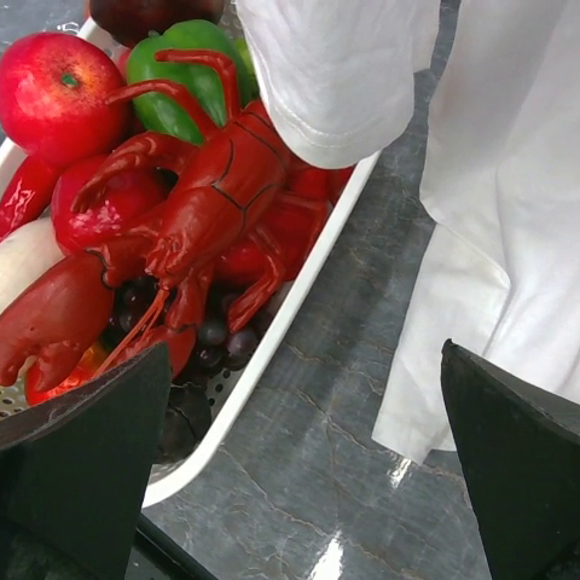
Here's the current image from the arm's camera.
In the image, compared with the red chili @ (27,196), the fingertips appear lower.
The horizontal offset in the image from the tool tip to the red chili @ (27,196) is 193 millimeters to the left.
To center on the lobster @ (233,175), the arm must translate left.
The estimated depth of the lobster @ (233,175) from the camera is 252 millimeters.
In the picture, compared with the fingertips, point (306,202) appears higher.
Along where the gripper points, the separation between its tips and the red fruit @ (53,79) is 184 millimeters.
